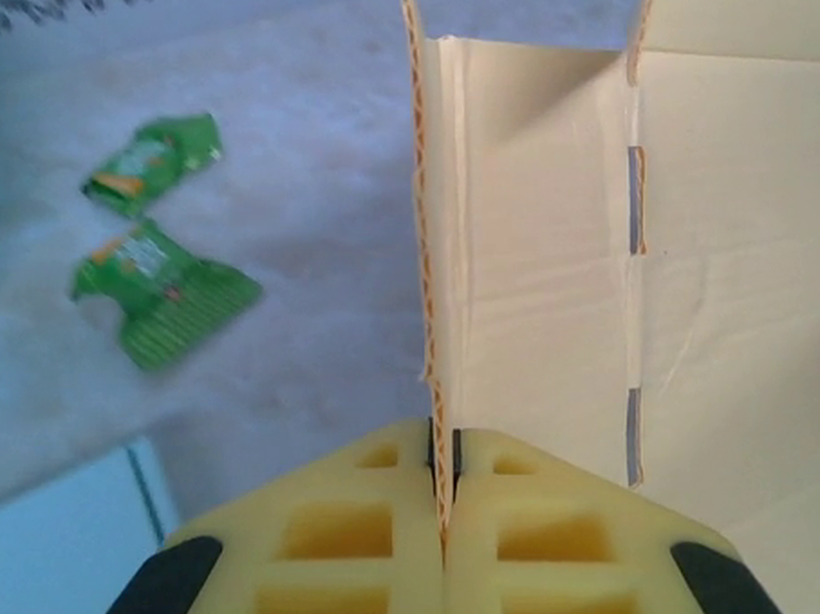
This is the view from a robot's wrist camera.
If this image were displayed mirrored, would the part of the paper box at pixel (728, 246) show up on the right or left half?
left
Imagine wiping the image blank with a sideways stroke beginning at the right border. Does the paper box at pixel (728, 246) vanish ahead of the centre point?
yes
